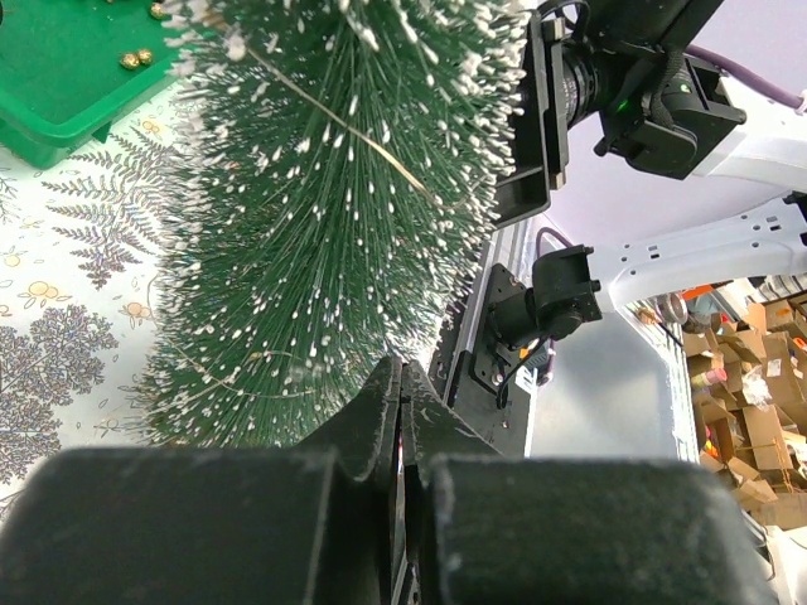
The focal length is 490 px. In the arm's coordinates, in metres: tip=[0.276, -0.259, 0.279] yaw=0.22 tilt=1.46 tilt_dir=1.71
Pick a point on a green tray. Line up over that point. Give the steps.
Green tray: at (66, 87)
Going straight down, the gripper lands at: (309, 418)
Error right in the image ≈ -0.155 m
Error up in the image ≈ 0.297 m
Image right, in the arm's axes = (cos(yaw), sin(yaw)) = (cos(0.22), sin(0.22)) = (0.976, 0.218)
Image up, in the arm's axes = (-sin(yaw), cos(yaw)) = (-0.218, 0.976)
Move = error right * image right + error up * image up = -0.155 * (0.976, 0.218) + 0.297 * (-0.218, 0.976) = (-0.216, 0.256) m
Target = tip + move = (0.276, -0.259) + (-0.216, 0.256) = (0.060, -0.003) m
Length of the move = sqrt((-0.216)^2 + 0.256^2) = 0.335 m
Lined up before moving (within 0.02 m)? 0.335 >= 0.02, so no
